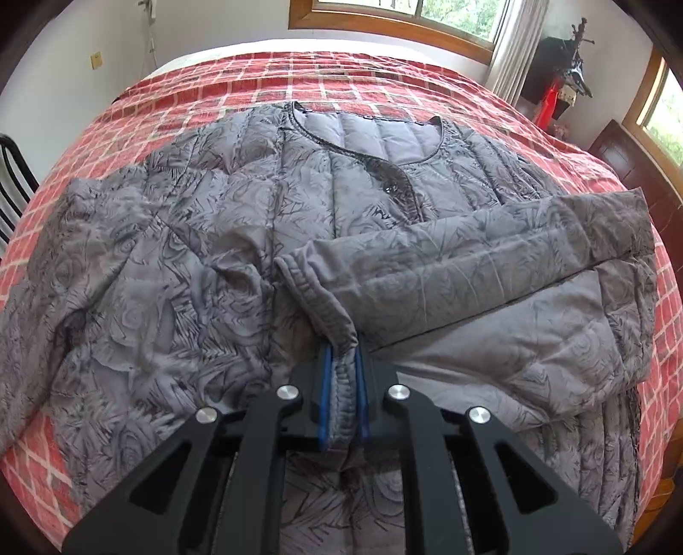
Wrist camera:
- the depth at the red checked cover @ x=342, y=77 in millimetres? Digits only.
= 339
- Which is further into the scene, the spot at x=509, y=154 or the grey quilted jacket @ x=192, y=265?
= spot at x=509, y=154
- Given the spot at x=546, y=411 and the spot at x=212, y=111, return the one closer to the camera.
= spot at x=546, y=411
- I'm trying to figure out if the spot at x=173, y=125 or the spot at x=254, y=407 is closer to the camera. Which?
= spot at x=254, y=407
